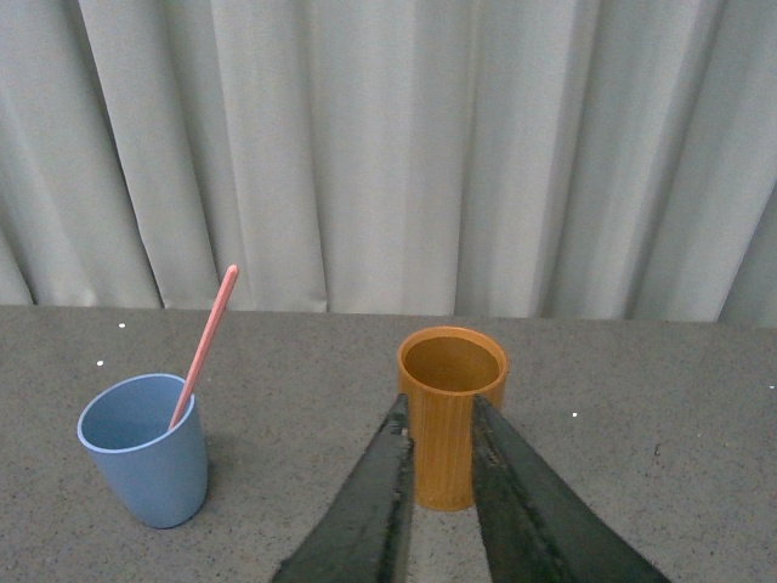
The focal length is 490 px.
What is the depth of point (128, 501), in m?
0.353
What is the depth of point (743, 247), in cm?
58.0
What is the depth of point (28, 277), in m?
0.675
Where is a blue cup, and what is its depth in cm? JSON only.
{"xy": [154, 467], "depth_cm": 33.4}
